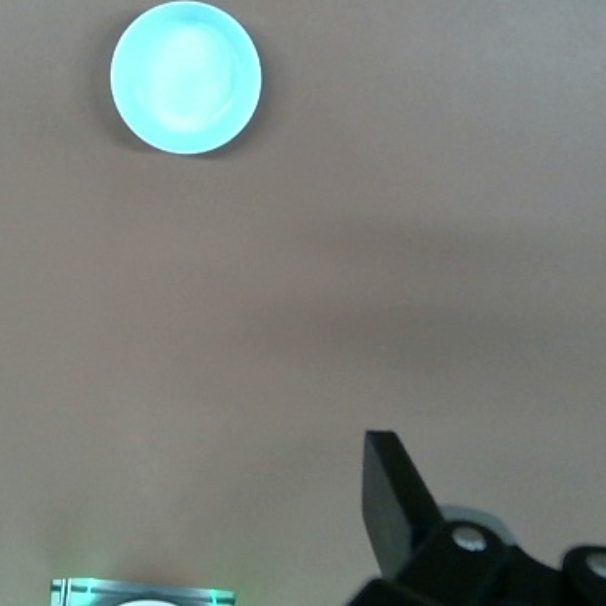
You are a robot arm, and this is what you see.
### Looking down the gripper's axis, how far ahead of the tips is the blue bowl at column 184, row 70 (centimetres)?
Looks like 40.1 centimetres.

